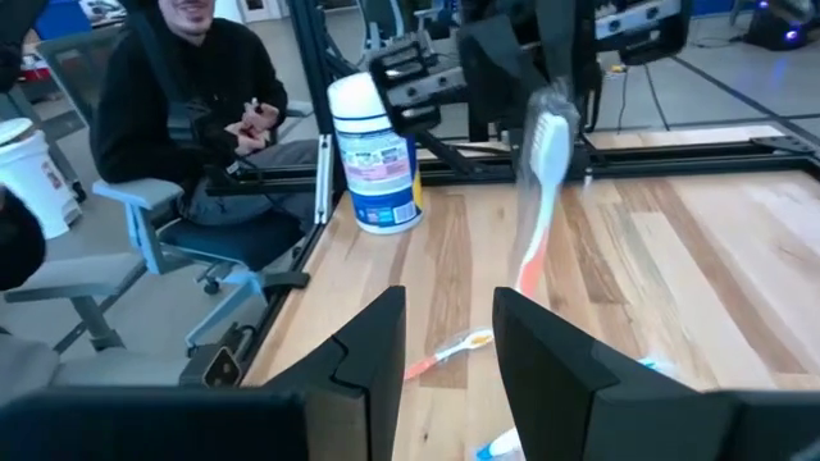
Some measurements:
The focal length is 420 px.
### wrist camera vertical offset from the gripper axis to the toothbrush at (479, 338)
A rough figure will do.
Down: 202mm

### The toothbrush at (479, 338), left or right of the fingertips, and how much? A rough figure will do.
Right: 61mm

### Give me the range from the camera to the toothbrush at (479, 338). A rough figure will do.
436mm

